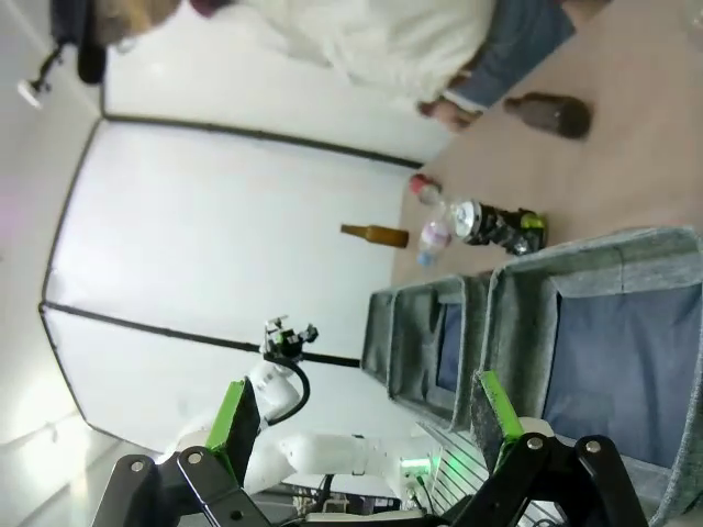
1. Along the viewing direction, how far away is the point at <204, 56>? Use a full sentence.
In camera coordinates, the point at <204, 56> has a depth of 48 inches.
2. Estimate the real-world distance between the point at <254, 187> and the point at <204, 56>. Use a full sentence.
The point at <254, 187> and the point at <204, 56> sit about 22 inches from each other.
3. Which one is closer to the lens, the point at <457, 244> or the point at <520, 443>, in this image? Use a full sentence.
Of the point at <457, 244> and the point at <520, 443>, nearest the camera position is the point at <520, 443>.
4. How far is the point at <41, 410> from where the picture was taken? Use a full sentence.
In this image, the depth of the point at <41, 410> is roughly 64 inches.
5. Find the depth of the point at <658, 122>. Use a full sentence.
The estimated depth of the point at <658, 122> from the camera is 12 inches.
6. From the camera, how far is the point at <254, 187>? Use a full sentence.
The camera's distance to the point at <254, 187> comes out to 60 inches.
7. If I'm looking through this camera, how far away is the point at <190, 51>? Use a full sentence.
Relative to the camera, the point at <190, 51> sits at a depth of 47 inches.
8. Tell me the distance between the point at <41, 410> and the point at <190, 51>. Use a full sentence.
distance from the point at <41, 410> to the point at <190, 51> is roughly 78 inches
